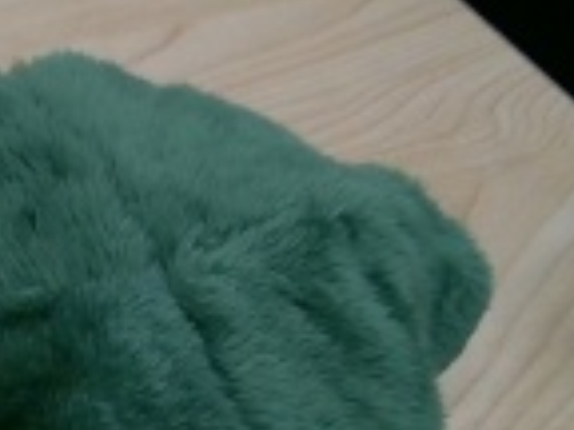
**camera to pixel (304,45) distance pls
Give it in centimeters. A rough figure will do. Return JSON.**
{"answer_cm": 32}

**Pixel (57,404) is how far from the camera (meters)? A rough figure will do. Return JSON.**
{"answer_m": 0.13}

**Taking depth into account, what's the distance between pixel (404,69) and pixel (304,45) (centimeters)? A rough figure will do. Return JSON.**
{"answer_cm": 4}

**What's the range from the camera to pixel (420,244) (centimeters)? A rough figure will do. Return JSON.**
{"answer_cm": 18}

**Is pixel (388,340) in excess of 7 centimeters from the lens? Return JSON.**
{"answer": true}

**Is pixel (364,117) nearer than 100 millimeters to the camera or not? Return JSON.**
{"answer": false}

